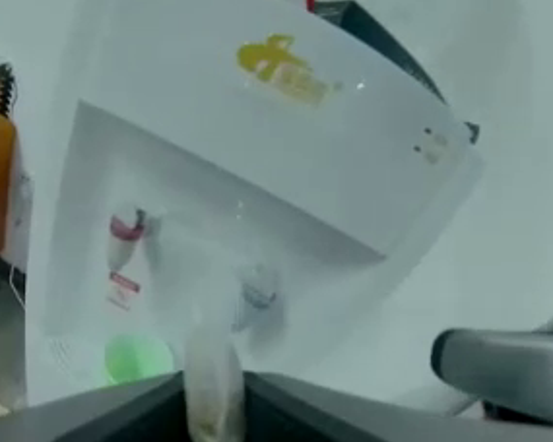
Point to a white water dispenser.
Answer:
[241,179]

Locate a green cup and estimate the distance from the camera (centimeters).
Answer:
(138, 359), 28.4 centimeters

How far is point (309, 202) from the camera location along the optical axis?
0.19 meters

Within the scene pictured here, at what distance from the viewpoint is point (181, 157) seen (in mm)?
204

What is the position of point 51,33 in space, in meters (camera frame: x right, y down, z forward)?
(-0.423, -0.381, 0.413)

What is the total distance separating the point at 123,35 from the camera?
0.15 m

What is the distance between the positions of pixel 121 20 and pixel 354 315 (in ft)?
0.93

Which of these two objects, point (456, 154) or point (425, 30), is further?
point (425, 30)

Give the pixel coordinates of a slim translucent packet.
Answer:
[212, 375]

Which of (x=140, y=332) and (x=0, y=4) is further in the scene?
(x=0, y=4)

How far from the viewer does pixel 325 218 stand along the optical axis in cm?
19.7

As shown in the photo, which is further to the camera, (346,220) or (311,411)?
(346,220)

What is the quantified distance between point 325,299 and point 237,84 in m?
0.18

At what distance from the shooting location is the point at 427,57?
0.43 meters

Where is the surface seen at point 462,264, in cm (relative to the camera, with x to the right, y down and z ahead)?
(35.2, 7.8, 51.9)

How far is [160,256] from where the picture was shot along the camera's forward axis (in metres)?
0.25

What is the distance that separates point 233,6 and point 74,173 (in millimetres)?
163

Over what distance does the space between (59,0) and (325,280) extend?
0.67 metres

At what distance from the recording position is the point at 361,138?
0.18 meters

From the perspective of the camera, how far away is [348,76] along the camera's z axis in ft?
0.54
